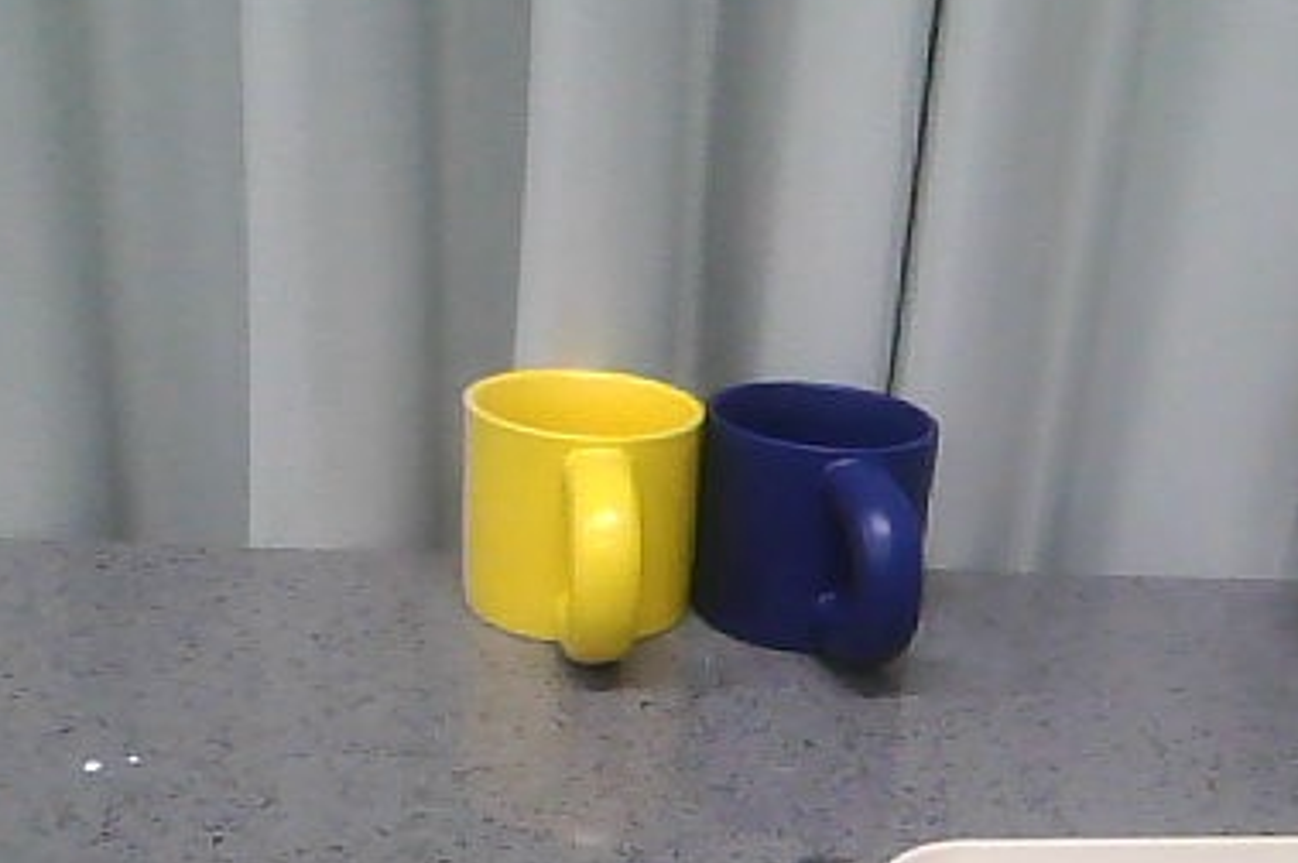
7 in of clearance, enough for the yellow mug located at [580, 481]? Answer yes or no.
Yes.

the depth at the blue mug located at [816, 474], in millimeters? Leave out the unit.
590

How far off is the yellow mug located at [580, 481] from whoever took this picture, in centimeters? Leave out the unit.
57.1

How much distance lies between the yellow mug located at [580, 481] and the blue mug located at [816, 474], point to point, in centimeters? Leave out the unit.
8.3

